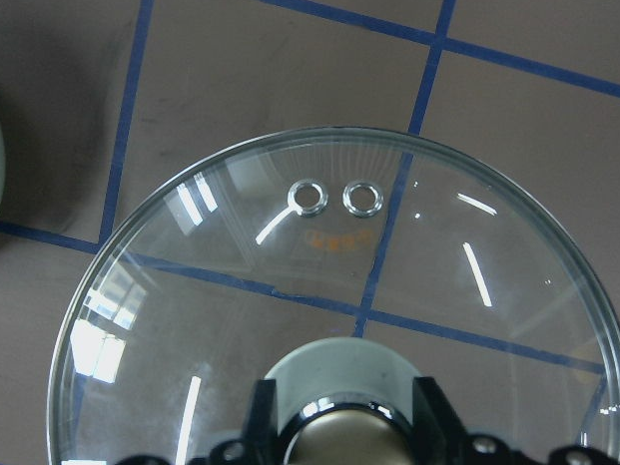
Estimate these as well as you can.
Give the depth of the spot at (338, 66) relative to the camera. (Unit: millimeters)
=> 376 millimeters
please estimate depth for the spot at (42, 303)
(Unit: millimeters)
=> 413 millimeters
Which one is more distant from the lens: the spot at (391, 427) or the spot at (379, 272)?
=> the spot at (379, 272)
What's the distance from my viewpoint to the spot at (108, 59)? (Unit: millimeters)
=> 375 millimeters
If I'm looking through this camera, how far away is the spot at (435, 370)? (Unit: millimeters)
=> 403 millimeters
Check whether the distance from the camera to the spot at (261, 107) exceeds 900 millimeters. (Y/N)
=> N
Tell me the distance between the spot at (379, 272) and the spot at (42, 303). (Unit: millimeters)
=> 300 millimeters
